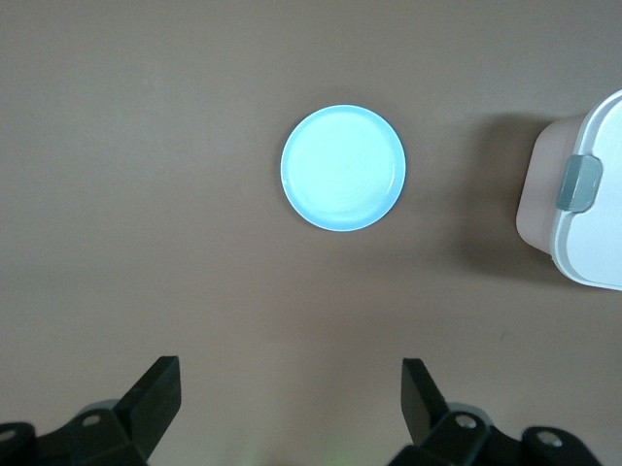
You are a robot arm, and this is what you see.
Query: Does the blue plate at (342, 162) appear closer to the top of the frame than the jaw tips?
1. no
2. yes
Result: 2. yes
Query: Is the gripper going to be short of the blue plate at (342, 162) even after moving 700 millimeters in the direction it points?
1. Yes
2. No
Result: 2. No
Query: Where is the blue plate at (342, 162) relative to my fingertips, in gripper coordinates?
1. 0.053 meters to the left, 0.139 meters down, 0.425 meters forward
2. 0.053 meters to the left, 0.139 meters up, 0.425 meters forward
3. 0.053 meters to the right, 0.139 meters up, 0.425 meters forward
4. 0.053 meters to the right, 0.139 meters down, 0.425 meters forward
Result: 3. 0.053 meters to the right, 0.139 meters up, 0.425 meters forward
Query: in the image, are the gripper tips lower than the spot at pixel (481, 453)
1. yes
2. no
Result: 2. no
